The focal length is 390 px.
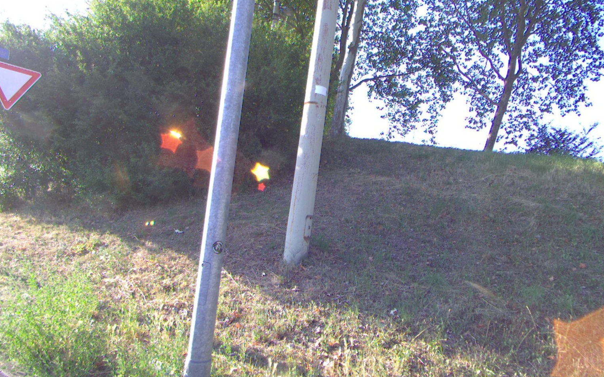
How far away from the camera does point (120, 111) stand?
8.69 m

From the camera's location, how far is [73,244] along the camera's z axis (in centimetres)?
727

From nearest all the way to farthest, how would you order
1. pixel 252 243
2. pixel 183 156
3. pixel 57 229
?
1. pixel 252 243
2. pixel 57 229
3. pixel 183 156

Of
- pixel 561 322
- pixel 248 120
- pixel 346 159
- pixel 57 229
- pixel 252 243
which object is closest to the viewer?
pixel 561 322

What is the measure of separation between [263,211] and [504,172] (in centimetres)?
623

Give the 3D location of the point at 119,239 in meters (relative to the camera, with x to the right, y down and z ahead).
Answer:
(-3.33, 0.90, 7.29)

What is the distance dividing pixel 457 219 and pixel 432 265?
1.99 meters

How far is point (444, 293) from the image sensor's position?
463 centimetres

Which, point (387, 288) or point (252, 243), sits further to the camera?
point (252, 243)

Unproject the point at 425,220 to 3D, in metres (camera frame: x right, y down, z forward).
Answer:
(2.30, 0.57, 7.21)

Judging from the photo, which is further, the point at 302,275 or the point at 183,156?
the point at 183,156

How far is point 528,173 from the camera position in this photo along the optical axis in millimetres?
9518

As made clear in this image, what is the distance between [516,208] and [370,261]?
371 cm

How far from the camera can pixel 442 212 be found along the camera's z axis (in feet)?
24.4

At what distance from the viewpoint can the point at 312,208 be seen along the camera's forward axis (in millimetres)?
5690

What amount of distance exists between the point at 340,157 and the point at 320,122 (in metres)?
6.60

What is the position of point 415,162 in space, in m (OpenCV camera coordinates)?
(3.20, -0.69, 11.01)

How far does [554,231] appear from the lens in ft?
21.6

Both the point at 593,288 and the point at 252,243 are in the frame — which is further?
the point at 252,243

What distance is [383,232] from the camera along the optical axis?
265 inches

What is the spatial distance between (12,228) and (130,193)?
2.60 meters

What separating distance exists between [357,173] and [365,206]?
2415 millimetres

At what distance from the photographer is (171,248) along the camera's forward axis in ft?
21.8
